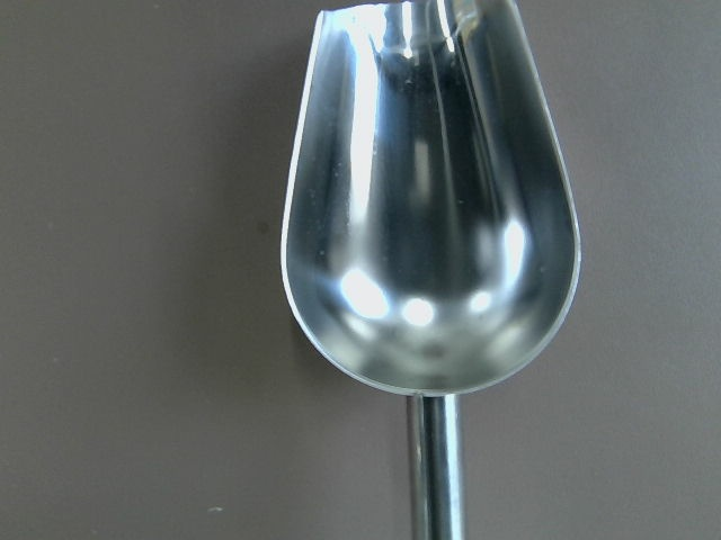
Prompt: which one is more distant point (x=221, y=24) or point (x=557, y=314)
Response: point (x=221, y=24)

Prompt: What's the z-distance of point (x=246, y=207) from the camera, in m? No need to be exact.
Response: 0.23

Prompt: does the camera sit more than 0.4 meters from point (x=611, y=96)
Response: nope

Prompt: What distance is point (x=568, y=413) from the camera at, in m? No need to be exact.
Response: 0.22

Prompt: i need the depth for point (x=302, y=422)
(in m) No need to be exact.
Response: 0.23

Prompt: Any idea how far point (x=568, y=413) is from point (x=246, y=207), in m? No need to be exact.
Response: 0.16

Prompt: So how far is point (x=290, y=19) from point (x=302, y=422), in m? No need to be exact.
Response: 0.17

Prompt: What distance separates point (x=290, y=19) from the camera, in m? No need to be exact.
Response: 0.22

